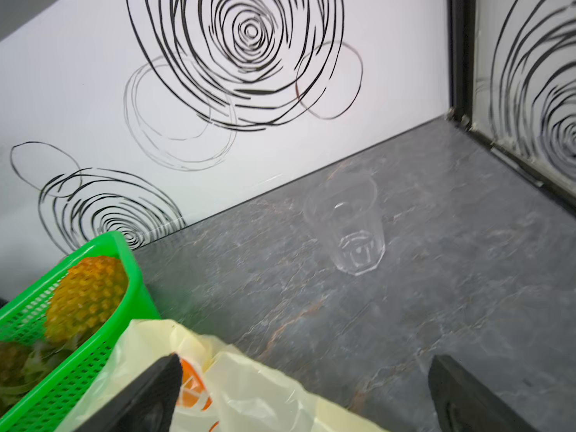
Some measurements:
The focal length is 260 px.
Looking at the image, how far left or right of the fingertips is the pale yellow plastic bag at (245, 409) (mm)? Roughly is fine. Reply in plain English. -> 53 mm left to line up with the pale yellow plastic bag.
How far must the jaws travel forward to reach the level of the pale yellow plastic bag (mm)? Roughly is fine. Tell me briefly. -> Estimated 68 mm.
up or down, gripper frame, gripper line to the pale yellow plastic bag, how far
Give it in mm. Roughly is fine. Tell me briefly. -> Should be 148 mm down.
